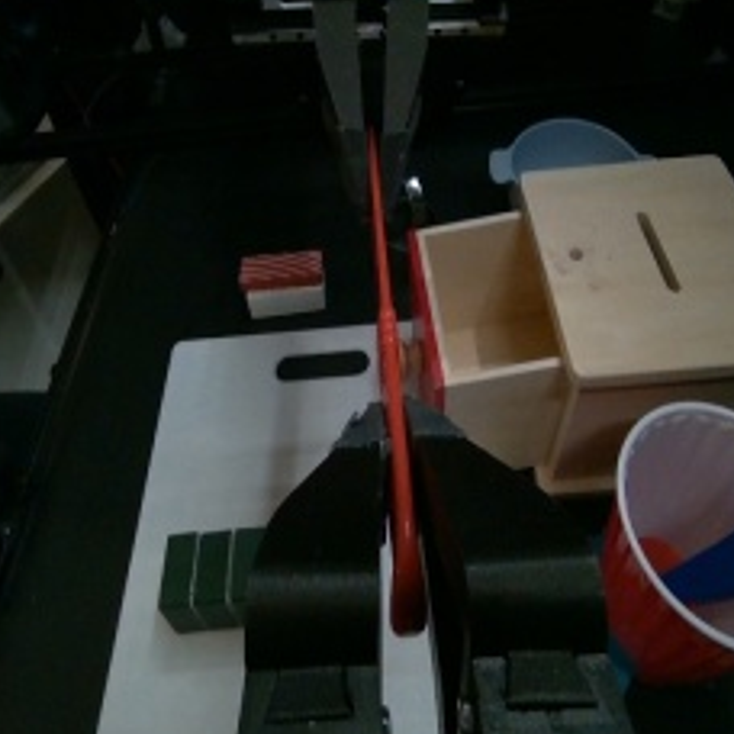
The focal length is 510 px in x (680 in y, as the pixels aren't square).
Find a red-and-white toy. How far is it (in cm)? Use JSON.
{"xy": [284, 281], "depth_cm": 43.3}
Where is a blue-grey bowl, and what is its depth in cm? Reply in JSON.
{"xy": [561, 152], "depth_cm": 52.0}
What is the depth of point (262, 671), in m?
0.071
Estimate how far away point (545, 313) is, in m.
0.427
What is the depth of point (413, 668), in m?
0.307
